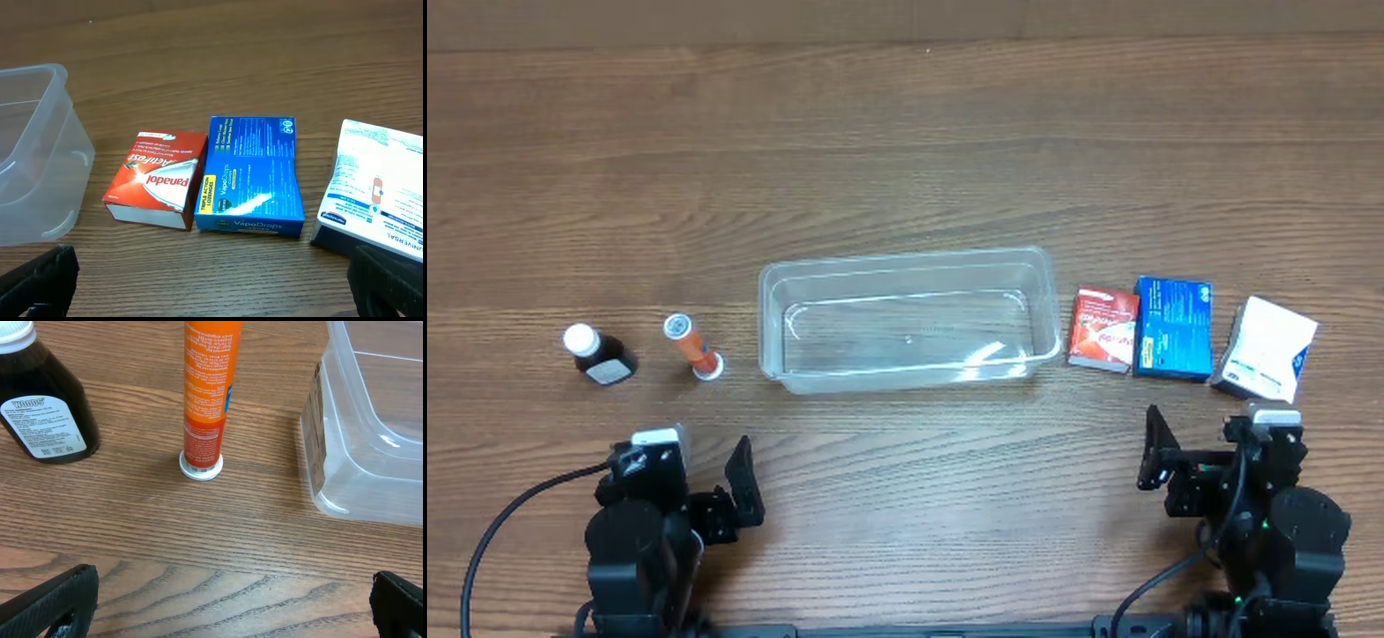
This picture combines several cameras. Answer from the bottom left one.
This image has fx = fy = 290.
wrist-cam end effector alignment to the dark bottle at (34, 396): 11.1 centimetres to the left; 4.5 centimetres up.
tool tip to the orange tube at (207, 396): 9.7 centimetres.
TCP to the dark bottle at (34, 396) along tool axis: 9.2 centimetres.
